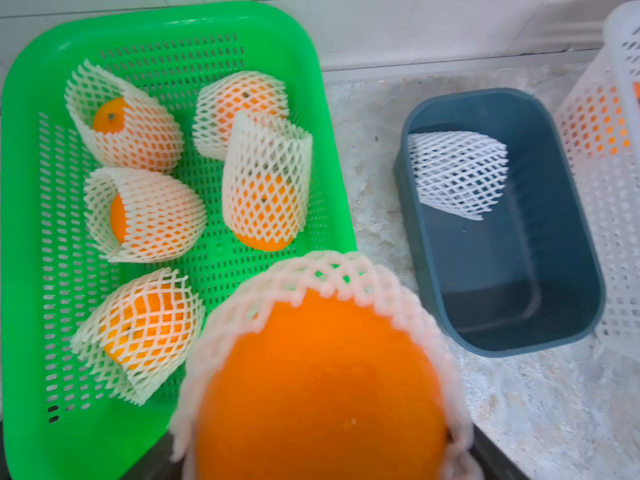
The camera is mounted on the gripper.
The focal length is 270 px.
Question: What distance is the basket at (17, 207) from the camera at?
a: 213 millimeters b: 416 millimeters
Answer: a

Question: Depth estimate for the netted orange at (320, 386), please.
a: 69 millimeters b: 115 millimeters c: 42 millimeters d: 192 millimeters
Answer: a

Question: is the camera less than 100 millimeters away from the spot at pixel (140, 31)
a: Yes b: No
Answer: b

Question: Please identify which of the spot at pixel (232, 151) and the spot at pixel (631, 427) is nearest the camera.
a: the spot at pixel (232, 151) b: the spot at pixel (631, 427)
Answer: a

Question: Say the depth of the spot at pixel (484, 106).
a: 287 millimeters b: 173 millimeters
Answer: a

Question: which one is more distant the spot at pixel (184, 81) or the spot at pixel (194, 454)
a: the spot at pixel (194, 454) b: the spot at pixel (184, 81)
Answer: b

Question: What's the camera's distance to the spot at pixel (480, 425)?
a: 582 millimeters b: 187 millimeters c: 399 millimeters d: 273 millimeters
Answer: d

